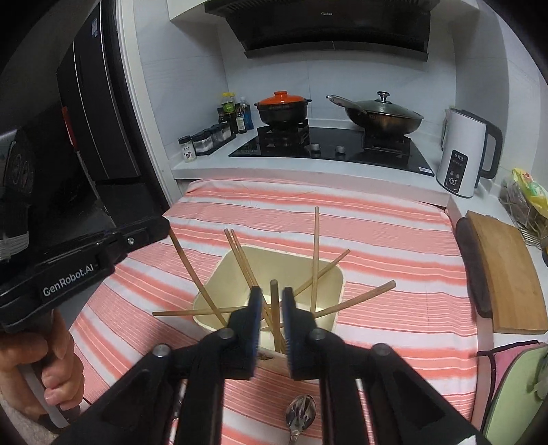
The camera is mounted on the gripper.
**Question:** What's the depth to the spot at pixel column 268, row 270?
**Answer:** 29.4 centimeters

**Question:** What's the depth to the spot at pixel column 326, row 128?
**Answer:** 92.6 centimeters

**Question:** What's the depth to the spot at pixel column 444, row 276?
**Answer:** 31.3 centimeters

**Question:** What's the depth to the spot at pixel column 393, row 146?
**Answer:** 64.1 centimeters

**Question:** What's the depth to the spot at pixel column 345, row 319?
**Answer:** 31.1 centimeters

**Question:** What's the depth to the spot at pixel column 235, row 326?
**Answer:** 8.3 centimeters

